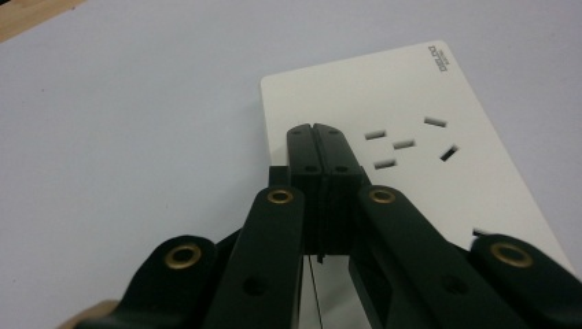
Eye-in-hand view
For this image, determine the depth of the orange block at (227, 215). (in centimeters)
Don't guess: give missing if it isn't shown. missing
For the spot at (368, 226) and the spot at (387, 87), whose distance to the camera is larger? That's the spot at (387, 87).
So how far is the power strip at (411, 129) from the spot at (210, 80), in centimeters? Don't guess: give missing if it isn't shown. About 12.1 cm apart.
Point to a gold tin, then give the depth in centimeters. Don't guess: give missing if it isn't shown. missing
